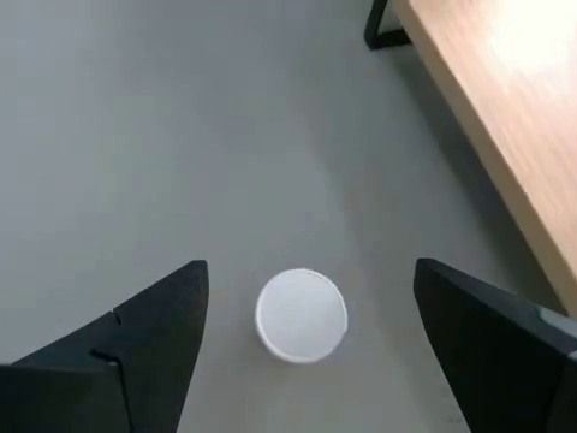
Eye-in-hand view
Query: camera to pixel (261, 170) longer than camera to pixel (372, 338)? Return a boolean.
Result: True
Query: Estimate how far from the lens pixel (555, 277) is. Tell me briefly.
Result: Depth: 14.4 cm.
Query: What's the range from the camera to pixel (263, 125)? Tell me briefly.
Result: About 20.7 cm from the camera.
